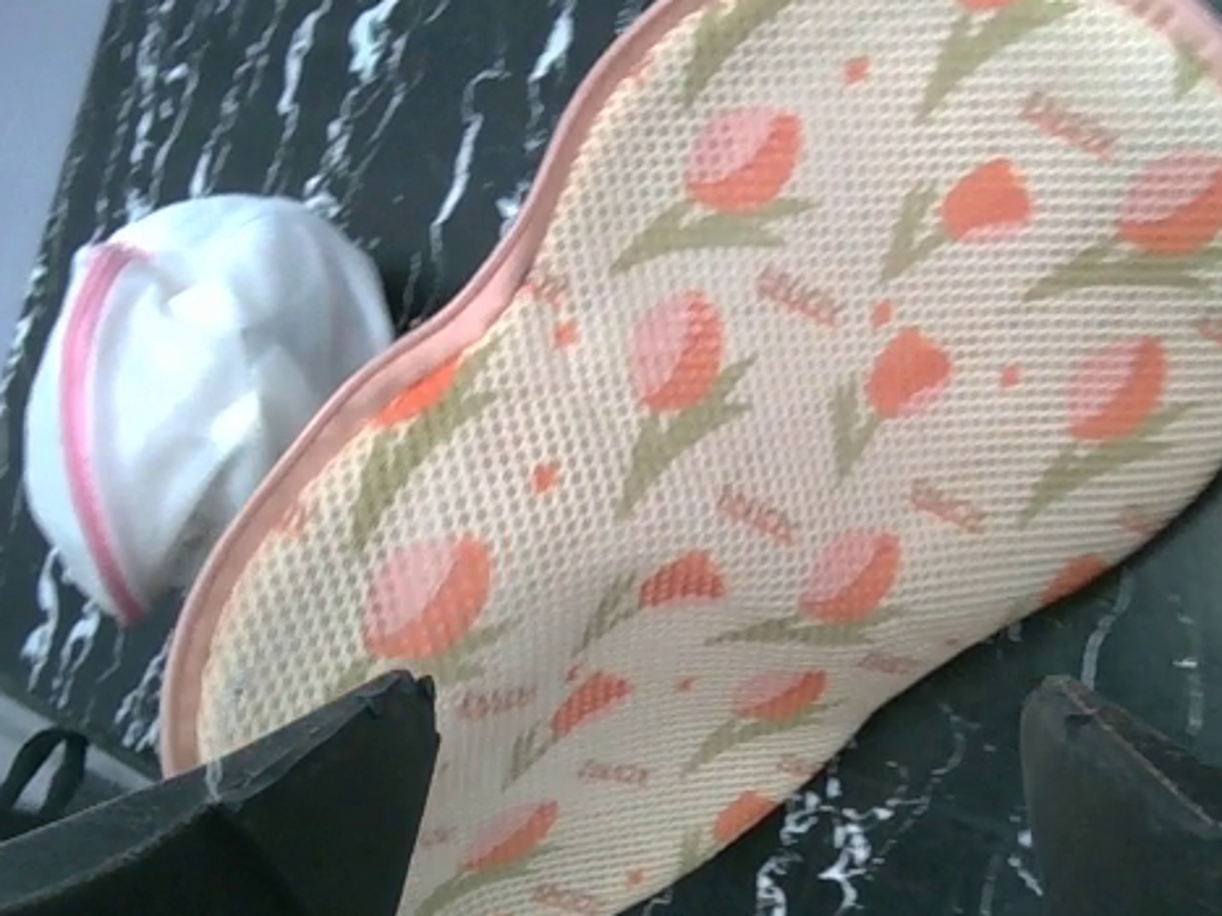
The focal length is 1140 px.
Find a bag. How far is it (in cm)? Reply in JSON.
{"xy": [226, 317], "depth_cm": 40.5}
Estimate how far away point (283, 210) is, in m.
0.45
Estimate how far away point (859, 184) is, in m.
0.24
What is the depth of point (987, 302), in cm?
25.8
